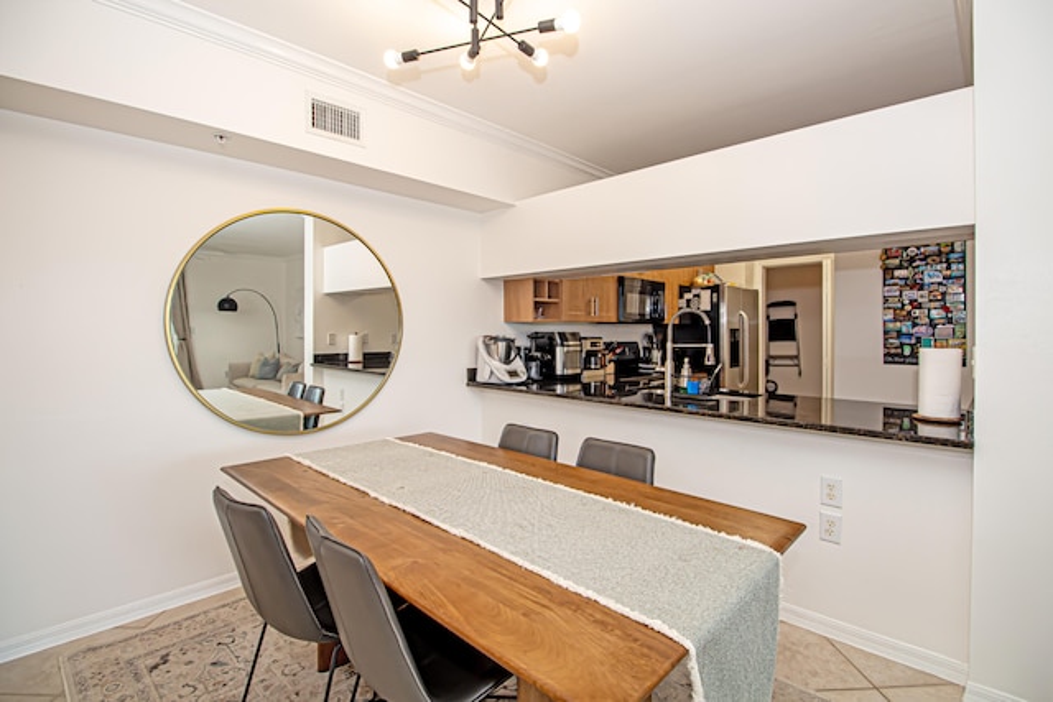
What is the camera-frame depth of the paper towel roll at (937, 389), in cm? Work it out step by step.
Opposite edges: (940, 348), (938, 421)
Actual span parallel to the image plane ≈ 30.5 cm
Span in pixels = √((940 - 938)² + (421 - 348)²) = 73 px
Focal length ≈ 500 px
Depth = focal length · actual span / span in pixels = 500 · 30.5 / 73 = 208.9 cm
